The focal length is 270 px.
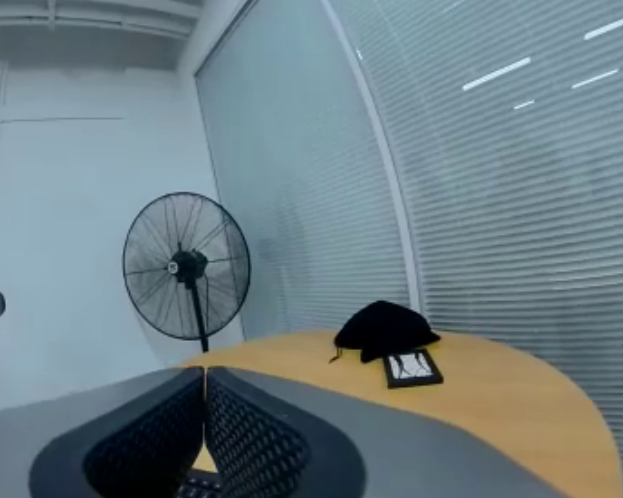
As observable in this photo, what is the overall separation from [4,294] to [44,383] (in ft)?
1.744

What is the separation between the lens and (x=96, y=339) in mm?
1148

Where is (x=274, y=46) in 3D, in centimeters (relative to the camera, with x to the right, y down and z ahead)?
(-11.5, -95.3, 110.9)

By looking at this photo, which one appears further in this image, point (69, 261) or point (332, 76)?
point (69, 261)

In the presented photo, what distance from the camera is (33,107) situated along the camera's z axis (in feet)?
3.130

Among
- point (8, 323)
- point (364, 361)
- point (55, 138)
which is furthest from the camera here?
point (55, 138)

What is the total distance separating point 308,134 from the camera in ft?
3.654

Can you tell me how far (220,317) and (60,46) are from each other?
2.200 meters

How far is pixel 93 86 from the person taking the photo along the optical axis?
125.1 cm

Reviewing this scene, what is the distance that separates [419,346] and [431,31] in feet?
2.933

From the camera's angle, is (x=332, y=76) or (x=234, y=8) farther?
(x=234, y=8)

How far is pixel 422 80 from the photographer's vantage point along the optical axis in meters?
0.789

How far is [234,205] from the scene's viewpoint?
152.9 centimetres

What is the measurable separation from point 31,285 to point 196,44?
1.879 meters

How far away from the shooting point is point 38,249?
0.967m

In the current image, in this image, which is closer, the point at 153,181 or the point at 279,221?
the point at 279,221

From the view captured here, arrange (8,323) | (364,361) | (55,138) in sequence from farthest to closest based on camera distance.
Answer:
(55,138)
(8,323)
(364,361)

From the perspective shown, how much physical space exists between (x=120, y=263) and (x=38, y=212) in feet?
1.838

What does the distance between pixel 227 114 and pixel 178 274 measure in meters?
0.960

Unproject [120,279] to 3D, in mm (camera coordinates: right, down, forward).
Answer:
(-1047, 196, 1278)

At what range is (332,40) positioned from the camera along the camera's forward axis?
0.935m

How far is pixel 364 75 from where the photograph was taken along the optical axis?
0.898m

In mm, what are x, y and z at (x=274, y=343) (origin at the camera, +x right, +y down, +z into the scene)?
(-111, 312, 892)
